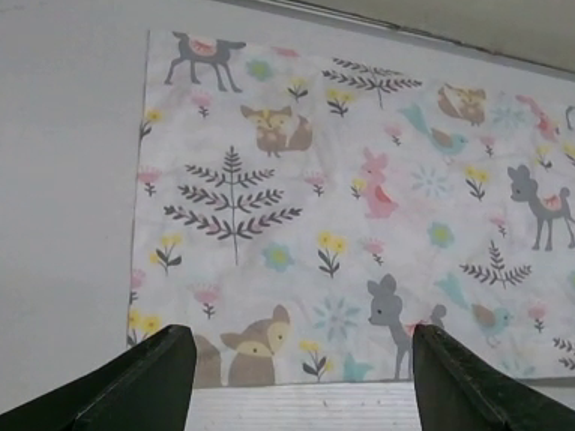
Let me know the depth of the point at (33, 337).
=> 40.3 centimetres
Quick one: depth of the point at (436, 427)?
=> 11.4 centimetres
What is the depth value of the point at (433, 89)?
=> 65.0 centimetres
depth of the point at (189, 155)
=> 51.7 centimetres
